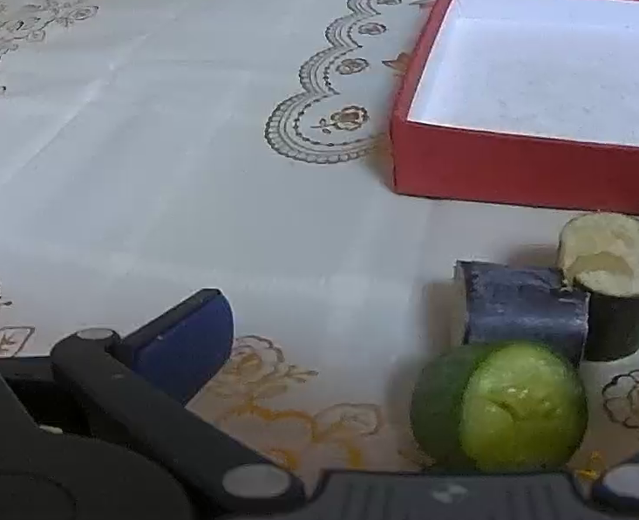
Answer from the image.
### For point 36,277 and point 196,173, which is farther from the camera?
point 196,173

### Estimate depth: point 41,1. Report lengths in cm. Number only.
49.7

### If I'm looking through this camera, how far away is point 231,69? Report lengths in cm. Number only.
35.4

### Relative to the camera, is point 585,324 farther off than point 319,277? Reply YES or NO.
NO

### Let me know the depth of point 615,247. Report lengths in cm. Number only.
17.5

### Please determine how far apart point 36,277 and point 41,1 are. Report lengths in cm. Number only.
36.6

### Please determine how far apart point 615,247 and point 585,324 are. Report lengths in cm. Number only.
2.9

